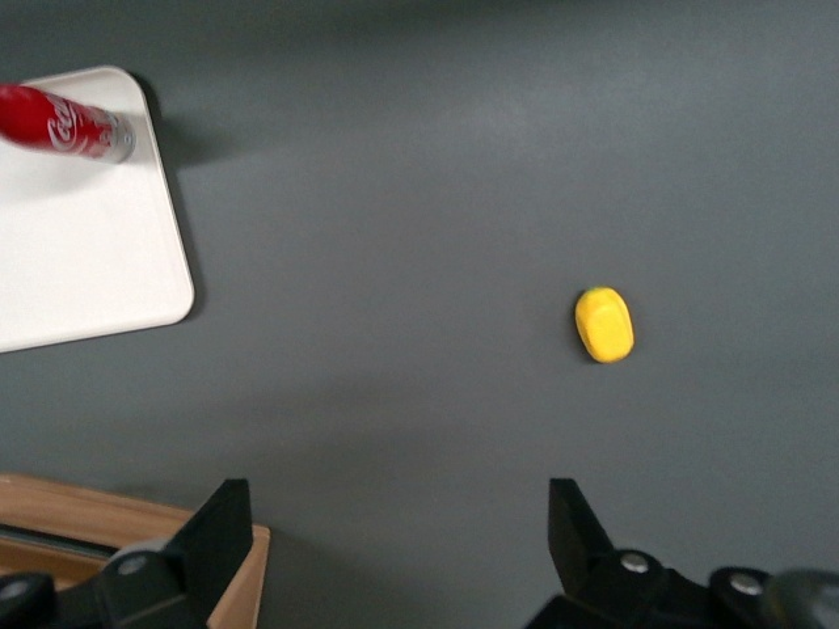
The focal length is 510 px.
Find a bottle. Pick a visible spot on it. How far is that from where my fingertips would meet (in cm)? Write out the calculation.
Where the fingertips would meet: at (393, 488), depth ≈ 15.5 cm
Bottle: at (58, 122), depth ≈ 41.2 cm
Ahead = object depth - fingertip depth = 41.2 - 15.5 = 25.7 cm
Right of the fingertips ≈ -29.3 cm
Down from the fingertips ≈ -21.2 cm
Straight-line distance = sqrt(ahead^2 + right^2 + down^2) = sqrt(25.7^2 + (-29.3)^2 + (-21.2)^2) = 44.4 cm
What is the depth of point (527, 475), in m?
0.591
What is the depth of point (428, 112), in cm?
51.7
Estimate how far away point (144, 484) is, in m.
0.603
